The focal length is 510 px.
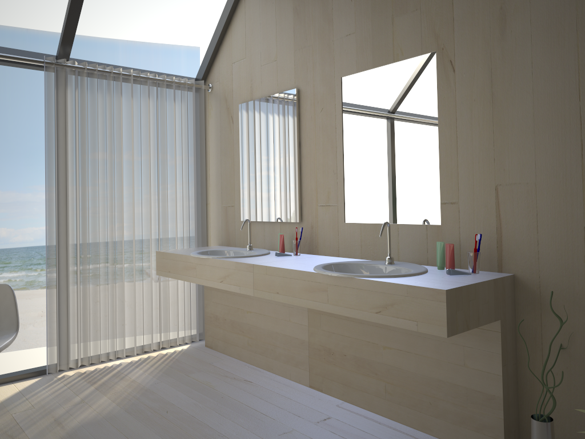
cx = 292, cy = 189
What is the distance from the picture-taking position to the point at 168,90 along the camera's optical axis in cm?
392

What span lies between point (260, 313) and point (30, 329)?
11145 millimetres

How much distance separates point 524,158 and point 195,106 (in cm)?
260

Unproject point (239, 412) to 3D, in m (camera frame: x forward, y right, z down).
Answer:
(2.68, -0.28, 1.19)

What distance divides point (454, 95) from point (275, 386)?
1964mm

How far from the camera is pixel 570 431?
6.68 ft

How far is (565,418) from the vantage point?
205 centimetres

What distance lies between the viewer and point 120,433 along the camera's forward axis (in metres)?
2.47

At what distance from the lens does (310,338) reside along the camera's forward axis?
3.01m

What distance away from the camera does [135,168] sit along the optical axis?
12.2ft

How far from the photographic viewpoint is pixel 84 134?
3.47 meters

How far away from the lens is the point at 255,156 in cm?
362

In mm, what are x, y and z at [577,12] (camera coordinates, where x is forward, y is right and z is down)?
(2018, 1136, -703)

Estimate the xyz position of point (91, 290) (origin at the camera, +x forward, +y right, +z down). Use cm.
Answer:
(349, -139, 70)

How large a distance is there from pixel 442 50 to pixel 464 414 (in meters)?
1.70

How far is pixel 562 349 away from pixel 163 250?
9.02 ft

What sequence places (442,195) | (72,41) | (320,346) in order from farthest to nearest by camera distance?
1. (72,41)
2. (320,346)
3. (442,195)

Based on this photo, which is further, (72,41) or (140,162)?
(140,162)

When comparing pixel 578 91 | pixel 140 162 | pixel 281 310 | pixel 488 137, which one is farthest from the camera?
pixel 140 162

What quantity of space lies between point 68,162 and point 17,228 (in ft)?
33.7

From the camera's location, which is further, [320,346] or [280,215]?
[280,215]

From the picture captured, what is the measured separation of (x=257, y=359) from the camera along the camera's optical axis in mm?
3417

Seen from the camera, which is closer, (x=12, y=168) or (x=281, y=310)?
(x=281, y=310)
